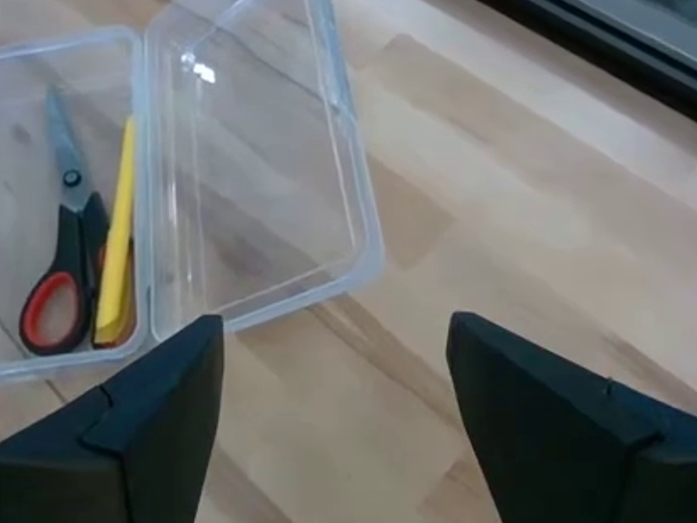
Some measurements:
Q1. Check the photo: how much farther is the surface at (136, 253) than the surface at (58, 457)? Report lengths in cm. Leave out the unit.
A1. 23.6

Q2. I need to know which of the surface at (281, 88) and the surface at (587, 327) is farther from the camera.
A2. surface at (281, 88)

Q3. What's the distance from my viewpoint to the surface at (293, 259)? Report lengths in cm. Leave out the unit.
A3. 31.3

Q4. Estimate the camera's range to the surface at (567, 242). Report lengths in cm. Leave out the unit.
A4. 31.7

